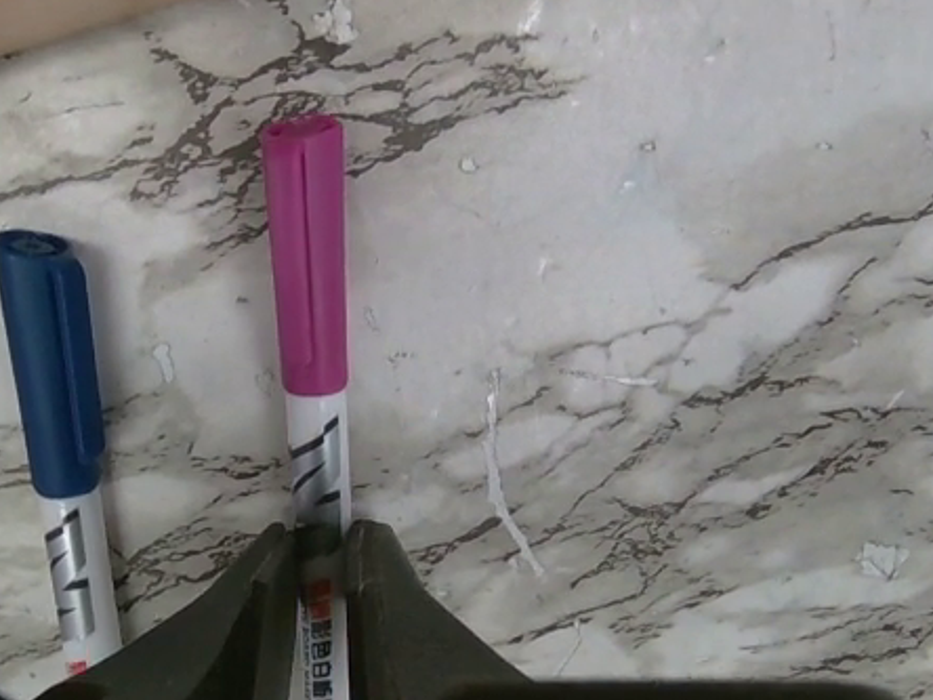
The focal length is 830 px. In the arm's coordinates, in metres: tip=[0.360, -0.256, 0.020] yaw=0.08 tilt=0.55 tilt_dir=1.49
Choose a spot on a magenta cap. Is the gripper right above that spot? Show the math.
Magenta cap: at (305, 148)
Going straight down, the gripper lands at: (323, 540)
Offset right in the image ≈ -0.002 m
Offset up in the image ≈ 0.067 m
Image right, in the arm's axes = (cos(yaw), sin(yaw)) = (cos(0.08), sin(0.08)) = (0.997, 0.080)
Image up, in the arm's axes = (-sin(yaw), cos(yaw)) = (-0.080, 0.997)
Move = offset right × image right + offset up × image up = -0.002 × (0.997, 0.080) + 0.067 × (-0.080, 0.997) = (-0.007, 0.067) m
New position = tip + move = (0.360, -0.256) + (-0.007, 0.067) = (0.353, -0.189) m
Length of the move = √((-0.007)² + 0.067²) = 0.067 m
Lined up (within 0.02 m)? 0.067 ≥ 0.02, so no
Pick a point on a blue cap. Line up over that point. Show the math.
Blue cap: at (40, 274)
Going straight down, the gripper lands at: (323, 540)
Offset right in the image ≈ -0.041 m
Offset up in the image ≈ 0.050 m
Image right, in the arm's axes = (cos(yaw), sin(yaw)) = (cos(0.08), sin(0.08)) = (0.997, 0.080)
Image up, in the arm's axes = (-sin(yaw), cos(yaw)) = (-0.080, 0.997)
Move = offset right × image right + offset up × image up = -0.041 × (0.997, 0.080) + 0.050 × (-0.080, 0.997) = (-0.045, 0.047) m
New position = tip + move = (0.360, -0.256) + (-0.045, 0.047) = (0.315, -0.209) m
Length of the move = √((-0.045)² + 0.047²) = 0.065 m
Lined up before the move (within 0.02 m)? 0.065 ≥ 0.02, so no
